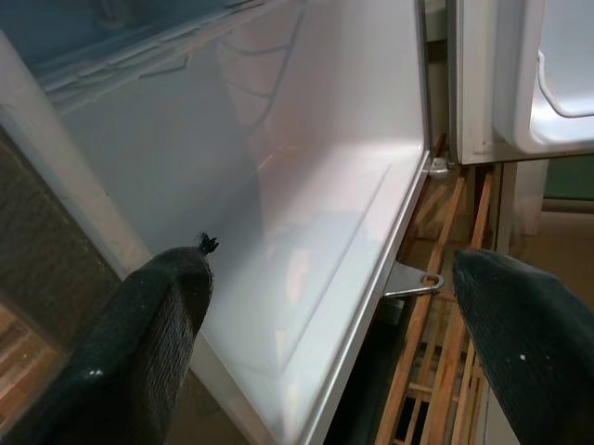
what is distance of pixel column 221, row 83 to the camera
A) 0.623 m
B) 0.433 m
B
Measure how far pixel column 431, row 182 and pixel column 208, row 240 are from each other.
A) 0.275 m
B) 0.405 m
A
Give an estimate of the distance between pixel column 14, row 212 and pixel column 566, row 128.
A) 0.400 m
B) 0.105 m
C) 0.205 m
A
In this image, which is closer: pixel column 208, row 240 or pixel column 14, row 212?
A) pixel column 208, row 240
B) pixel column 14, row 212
B
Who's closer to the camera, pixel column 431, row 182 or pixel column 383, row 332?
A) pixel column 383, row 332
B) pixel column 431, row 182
A
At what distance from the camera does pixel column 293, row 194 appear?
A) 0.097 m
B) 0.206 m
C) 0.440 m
C
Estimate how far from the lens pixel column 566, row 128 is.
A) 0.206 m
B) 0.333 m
B
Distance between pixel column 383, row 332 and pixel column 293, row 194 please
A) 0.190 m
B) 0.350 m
A
